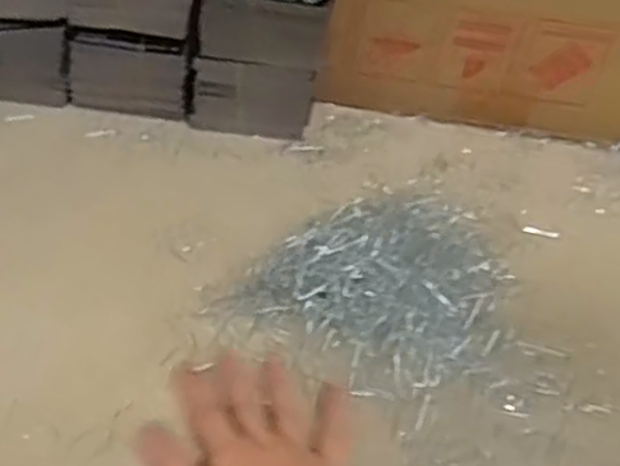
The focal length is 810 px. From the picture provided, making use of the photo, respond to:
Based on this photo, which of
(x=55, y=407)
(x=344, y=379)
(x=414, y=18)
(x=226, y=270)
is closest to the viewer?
(x=55, y=407)

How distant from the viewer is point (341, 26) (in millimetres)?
731

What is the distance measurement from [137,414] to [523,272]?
30.7cm

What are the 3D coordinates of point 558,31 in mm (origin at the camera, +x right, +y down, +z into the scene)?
(204, -169, 728)

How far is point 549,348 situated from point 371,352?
0.421ft

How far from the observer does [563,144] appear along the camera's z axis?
0.777 metres

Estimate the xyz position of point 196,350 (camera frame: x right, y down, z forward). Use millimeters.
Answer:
(-71, 73, 501)

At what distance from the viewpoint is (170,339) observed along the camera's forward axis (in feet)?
1.654

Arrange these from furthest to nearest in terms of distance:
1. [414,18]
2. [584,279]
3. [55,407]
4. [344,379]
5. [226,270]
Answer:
[414,18]
[584,279]
[226,270]
[344,379]
[55,407]

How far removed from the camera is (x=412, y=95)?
766 mm

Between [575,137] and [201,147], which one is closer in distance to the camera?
[201,147]

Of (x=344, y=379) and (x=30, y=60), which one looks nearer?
(x=344, y=379)

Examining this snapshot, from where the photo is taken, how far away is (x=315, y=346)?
1.692ft

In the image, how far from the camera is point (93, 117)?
2.272 feet

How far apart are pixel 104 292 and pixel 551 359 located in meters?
0.292

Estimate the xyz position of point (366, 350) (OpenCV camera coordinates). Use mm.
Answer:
(32, 71, 499)

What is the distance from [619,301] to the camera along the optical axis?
0.611 meters

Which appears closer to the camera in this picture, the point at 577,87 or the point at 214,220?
the point at 214,220

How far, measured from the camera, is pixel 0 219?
0.571 meters

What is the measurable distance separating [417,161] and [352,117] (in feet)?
0.276

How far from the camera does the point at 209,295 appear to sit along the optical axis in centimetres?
54.0

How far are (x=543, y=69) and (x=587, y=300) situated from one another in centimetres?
23.8

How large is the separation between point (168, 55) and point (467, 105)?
0.279 m
